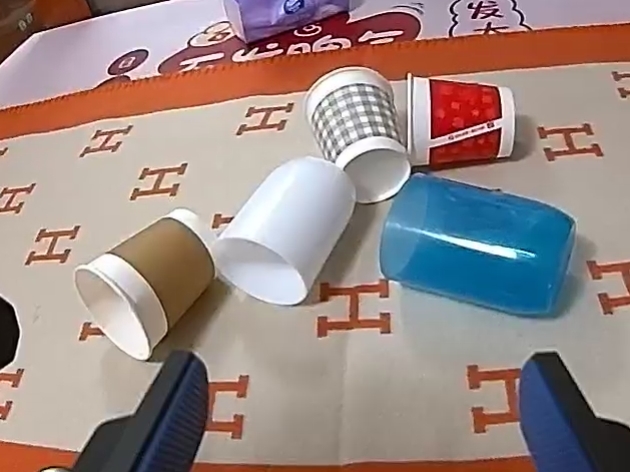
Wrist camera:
### In a list sorted by increasing x-coordinate, would an object exactly at the image centre come before or after the brown paper cup at (140, 288)?
after

### To tow the blue translucent cup at (463, 242) over to the brown paper cup at (140, 288), which way should the robot drag it, left or right?
left

### If this shot were printed on clear film and looked at from the front, would the blue translucent cup at (463, 242) appear on the left or right of the white cup at (273, 252)?
right

